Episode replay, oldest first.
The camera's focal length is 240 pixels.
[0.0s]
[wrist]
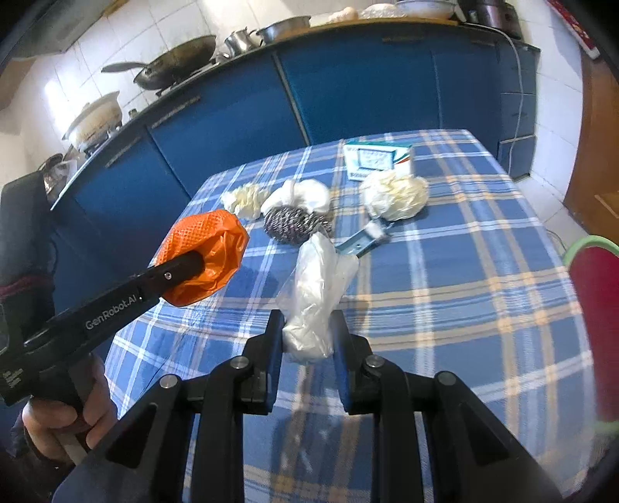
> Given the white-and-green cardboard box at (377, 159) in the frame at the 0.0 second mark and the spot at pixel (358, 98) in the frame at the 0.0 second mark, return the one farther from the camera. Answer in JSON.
{"answer": "spot at pixel (358, 98) in the frame at the 0.0 second mark"}
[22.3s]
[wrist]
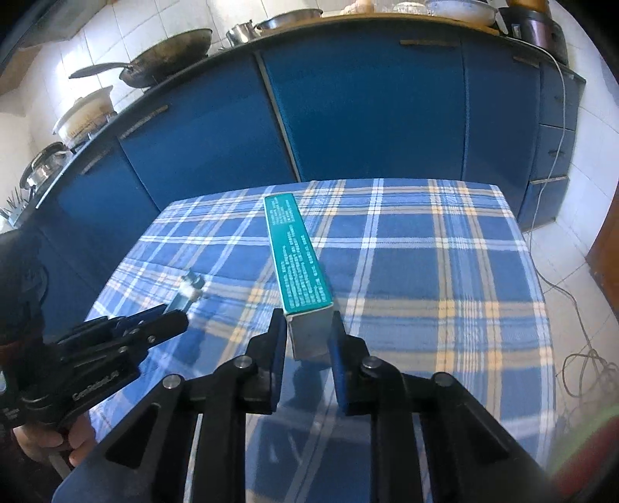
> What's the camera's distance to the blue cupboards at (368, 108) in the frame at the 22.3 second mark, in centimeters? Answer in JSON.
{"answer_cm": 42.4}
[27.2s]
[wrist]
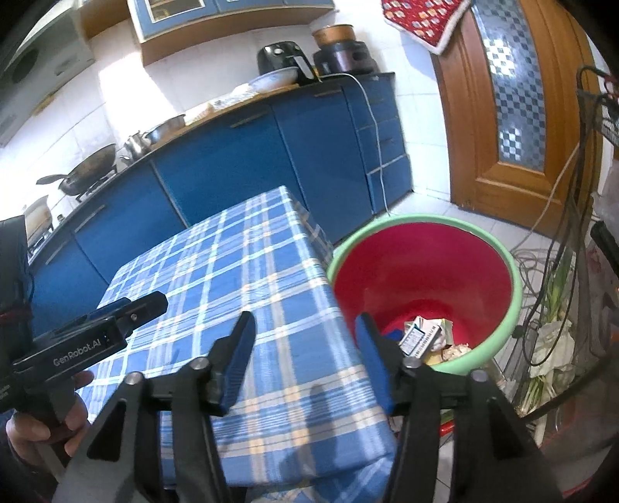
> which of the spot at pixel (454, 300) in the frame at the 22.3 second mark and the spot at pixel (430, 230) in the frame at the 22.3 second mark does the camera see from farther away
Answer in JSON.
{"answer": "spot at pixel (430, 230) in the frame at the 22.3 second mark"}
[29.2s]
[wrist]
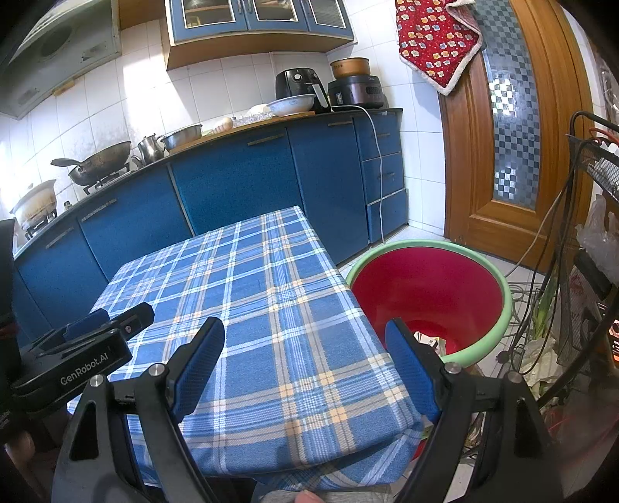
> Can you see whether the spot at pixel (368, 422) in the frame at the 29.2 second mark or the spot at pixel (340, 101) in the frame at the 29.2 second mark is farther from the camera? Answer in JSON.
{"answer": "spot at pixel (340, 101) in the frame at the 29.2 second mark"}
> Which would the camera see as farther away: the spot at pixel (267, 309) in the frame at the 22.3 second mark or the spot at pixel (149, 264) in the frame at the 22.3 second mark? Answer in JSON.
{"answer": "spot at pixel (149, 264) in the frame at the 22.3 second mark"}
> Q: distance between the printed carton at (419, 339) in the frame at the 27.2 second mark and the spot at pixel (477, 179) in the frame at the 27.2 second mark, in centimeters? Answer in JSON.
{"answer_cm": 102.3}
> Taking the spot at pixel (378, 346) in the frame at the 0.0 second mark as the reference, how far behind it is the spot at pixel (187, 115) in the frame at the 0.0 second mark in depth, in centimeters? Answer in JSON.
{"answer_cm": 31.5}
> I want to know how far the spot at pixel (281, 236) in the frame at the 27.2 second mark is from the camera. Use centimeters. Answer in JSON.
{"answer_cm": 36.2}
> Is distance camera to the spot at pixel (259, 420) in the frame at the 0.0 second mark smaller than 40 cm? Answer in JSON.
{"answer": true}
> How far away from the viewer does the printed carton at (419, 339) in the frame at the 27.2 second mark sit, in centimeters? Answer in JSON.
{"answer_cm": 34.7}
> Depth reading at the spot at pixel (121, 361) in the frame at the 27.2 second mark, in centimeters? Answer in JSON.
{"answer_cm": 25.2}
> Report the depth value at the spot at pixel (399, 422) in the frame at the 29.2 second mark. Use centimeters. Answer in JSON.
{"answer_cm": 13.8}
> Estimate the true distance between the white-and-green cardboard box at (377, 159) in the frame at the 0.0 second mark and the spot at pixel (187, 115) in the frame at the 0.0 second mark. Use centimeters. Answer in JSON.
{"answer_cm": 50.6}
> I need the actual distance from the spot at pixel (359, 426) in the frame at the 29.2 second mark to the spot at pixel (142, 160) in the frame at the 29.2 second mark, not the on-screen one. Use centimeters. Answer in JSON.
{"answer_cm": 127.0}
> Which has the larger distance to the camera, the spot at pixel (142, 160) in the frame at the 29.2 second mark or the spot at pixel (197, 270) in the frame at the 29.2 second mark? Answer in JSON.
{"answer": "spot at pixel (142, 160) in the frame at the 29.2 second mark"}
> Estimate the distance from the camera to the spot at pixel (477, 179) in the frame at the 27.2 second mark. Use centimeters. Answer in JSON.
{"answer_cm": 92.0}
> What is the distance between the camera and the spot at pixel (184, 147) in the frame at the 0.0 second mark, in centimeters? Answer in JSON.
{"answer_cm": 52.7}
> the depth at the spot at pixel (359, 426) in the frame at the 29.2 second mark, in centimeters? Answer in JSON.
{"answer_cm": 14.5}
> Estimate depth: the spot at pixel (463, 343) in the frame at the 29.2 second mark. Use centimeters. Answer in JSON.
{"answer_cm": 37.6}
